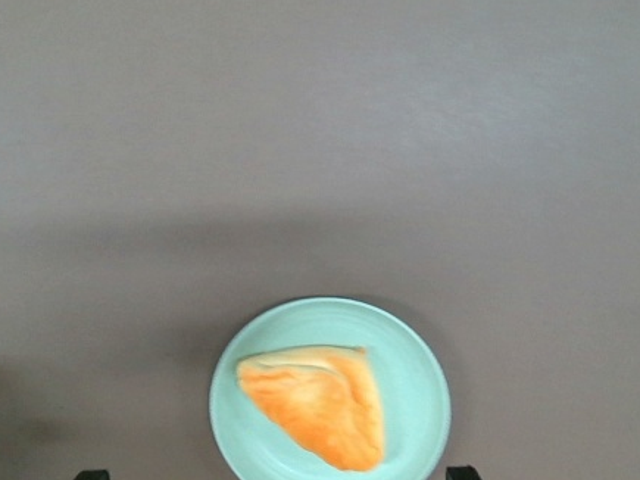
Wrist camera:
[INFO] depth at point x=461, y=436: 49.1cm
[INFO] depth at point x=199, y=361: 49.6cm
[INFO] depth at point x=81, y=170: 48.1cm
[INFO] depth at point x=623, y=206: 45.8cm
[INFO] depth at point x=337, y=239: 47.5cm
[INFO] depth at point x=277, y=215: 47.5cm
